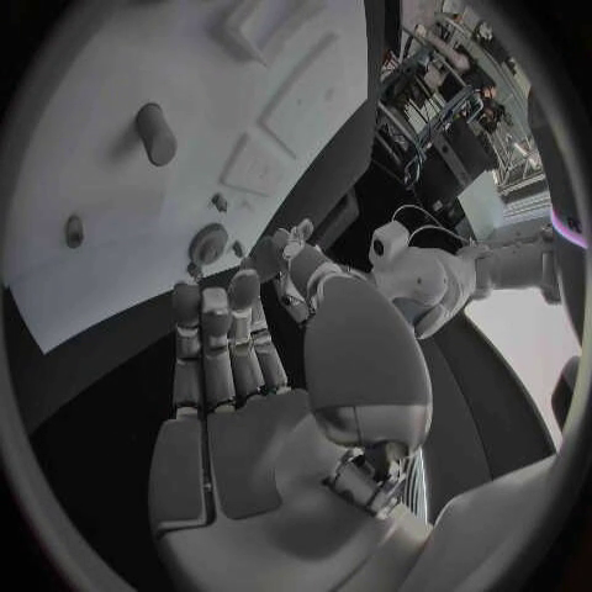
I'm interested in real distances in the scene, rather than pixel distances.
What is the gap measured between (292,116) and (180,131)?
4.87 inches

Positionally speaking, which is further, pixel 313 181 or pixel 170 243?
pixel 313 181

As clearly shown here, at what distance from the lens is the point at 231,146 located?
0.129 meters

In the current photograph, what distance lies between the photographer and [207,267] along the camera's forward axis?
0.872 feet

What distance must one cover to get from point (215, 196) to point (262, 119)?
8.5 centimetres

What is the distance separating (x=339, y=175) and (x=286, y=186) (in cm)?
23.5

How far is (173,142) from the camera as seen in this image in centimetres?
5.4

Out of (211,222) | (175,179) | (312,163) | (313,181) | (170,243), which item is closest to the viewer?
(175,179)

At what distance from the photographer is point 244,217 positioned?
0.815 feet

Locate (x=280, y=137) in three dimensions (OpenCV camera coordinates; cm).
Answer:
(-1.2, -14.7, 15.9)

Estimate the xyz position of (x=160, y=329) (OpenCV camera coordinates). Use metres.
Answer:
(-0.270, 0.057, 0.277)

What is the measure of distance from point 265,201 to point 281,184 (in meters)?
0.035

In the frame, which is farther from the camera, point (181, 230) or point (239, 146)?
point (181, 230)

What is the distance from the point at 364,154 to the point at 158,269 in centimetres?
55.7

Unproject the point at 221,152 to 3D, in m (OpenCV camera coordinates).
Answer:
(-0.066, -0.109, 0.126)

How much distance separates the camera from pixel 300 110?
14.3cm

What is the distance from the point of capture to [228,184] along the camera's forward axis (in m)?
0.161

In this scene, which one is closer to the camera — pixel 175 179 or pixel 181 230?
pixel 175 179

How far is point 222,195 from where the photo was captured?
0.567 ft

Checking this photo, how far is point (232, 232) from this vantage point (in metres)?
0.253

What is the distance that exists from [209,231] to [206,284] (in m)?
0.149

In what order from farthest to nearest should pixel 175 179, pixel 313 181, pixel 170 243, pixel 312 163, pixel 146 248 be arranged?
pixel 313 181 > pixel 312 163 > pixel 170 243 > pixel 146 248 > pixel 175 179

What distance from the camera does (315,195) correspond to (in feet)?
1.306
